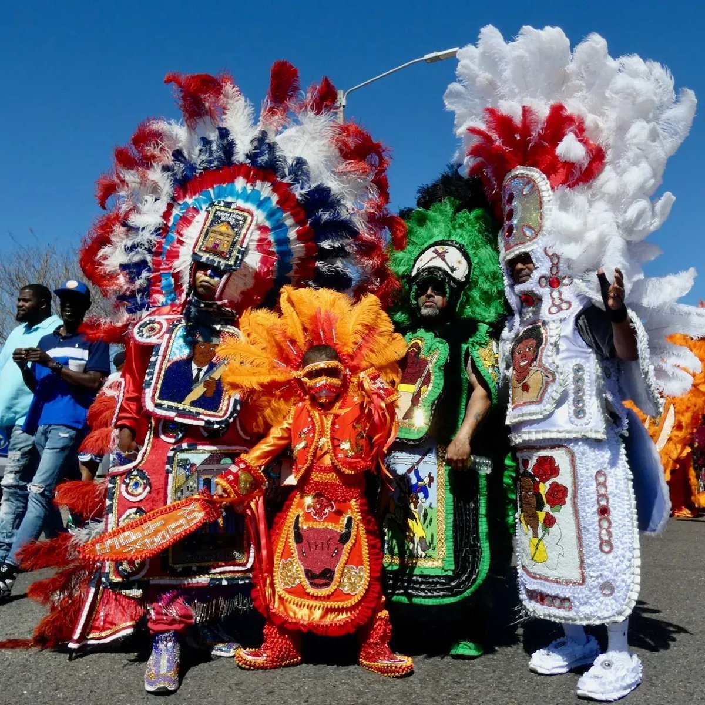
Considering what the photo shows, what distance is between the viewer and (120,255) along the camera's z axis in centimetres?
386

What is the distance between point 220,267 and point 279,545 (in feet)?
4.35

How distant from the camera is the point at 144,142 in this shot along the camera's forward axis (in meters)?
3.86

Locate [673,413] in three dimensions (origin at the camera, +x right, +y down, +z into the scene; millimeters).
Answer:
(4041, 773, 9102)

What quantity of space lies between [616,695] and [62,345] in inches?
149

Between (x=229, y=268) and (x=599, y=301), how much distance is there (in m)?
1.71

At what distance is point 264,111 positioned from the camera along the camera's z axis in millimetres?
3770

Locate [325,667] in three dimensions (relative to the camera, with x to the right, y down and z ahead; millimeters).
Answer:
(-127, 1462, 3361)

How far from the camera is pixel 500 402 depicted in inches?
146

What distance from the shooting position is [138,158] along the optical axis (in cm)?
389

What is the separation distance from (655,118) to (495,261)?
1.01 meters

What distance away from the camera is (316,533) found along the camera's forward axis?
329 cm

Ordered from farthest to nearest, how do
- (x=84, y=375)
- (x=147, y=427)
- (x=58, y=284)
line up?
(x=58, y=284) → (x=84, y=375) → (x=147, y=427)

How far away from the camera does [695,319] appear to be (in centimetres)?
335

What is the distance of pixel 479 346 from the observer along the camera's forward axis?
3662 mm

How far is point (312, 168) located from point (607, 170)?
1.44 metres

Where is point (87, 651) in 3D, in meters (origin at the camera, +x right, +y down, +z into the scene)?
(-1.31, 1.48, 3.57)

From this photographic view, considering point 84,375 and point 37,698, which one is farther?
point 84,375

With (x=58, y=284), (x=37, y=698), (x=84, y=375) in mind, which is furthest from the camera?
(x=58, y=284)

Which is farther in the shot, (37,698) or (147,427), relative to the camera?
(147,427)

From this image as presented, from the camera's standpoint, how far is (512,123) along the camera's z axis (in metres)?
3.57

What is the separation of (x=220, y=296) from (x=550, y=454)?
1729 millimetres
